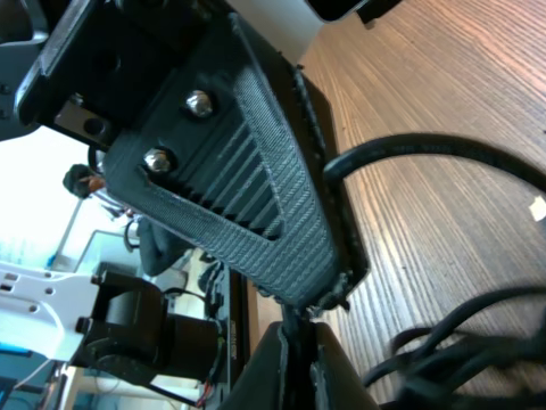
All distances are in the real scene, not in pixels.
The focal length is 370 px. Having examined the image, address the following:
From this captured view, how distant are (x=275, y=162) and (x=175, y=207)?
0.032m

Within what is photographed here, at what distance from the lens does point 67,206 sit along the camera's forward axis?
3.243 m

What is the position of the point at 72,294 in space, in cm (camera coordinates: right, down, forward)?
(-17.4, 7.8, 33.6)

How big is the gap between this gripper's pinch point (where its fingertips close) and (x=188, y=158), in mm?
57

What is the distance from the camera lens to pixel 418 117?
0.307m

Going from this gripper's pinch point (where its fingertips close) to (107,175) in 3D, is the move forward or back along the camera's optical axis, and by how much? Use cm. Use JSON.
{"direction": "forward", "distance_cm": 2.2}

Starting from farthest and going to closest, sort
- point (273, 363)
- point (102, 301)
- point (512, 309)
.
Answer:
point (102, 301), point (512, 309), point (273, 363)

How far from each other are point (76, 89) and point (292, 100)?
0.065 meters

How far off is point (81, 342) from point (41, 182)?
3245 mm

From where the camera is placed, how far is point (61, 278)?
340 millimetres

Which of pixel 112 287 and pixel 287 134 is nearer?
pixel 287 134

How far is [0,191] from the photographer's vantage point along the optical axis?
120.58 inches

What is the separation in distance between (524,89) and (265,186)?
22.9cm

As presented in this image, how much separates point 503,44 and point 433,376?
234 mm

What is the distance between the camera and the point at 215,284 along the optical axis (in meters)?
0.484

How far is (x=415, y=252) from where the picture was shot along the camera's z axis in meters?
0.258

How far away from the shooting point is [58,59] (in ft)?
0.351

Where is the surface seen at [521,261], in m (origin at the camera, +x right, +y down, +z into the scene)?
(0.137, 0.031, 0.192)

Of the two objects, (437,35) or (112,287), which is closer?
(437,35)

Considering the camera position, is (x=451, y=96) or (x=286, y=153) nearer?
(x=286, y=153)

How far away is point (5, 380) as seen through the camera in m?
2.042

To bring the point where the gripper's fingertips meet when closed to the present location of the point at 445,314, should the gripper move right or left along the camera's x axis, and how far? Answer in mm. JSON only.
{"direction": "right", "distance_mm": 100}

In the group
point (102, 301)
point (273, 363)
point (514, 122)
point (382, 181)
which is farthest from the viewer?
point (102, 301)

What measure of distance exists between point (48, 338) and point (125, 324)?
5.8 cm

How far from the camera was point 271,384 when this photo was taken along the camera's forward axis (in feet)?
0.207

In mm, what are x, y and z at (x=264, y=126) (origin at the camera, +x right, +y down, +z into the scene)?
(-2, -19, 90)

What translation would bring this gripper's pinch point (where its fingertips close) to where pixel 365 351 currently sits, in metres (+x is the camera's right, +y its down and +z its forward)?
(0.061, 0.073, 0.171)
